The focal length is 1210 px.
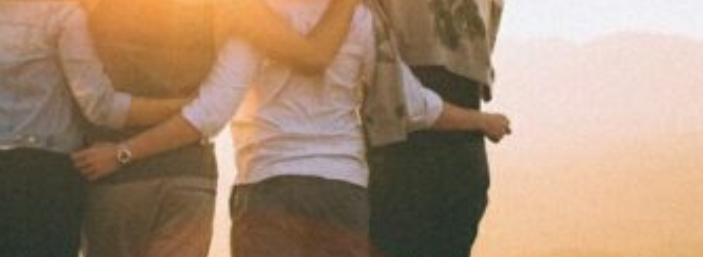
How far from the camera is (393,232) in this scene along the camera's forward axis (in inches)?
176

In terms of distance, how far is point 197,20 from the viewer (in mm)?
4120

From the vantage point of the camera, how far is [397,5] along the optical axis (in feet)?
14.7

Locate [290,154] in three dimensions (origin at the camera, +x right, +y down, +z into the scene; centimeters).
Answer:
(-21, 9, 409)

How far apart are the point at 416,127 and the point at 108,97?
1.14 metres

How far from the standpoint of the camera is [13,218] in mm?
3771

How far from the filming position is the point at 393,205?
14.6 ft

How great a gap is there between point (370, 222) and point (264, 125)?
591 mm

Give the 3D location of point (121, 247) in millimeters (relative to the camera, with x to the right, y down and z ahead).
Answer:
(-796, 415, 4136)

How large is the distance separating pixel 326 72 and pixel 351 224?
0.53 m

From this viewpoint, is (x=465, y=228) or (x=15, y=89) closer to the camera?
(x=15, y=89)

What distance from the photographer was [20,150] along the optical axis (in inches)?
150

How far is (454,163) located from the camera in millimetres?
4545

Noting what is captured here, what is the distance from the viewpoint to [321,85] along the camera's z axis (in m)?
4.19

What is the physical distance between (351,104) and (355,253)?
52 centimetres

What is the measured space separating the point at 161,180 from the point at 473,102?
1297 millimetres

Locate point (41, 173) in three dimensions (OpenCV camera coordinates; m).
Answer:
(-1.00, 0.15, 3.82)

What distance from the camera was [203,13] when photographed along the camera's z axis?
413cm

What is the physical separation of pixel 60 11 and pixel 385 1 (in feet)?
4.04
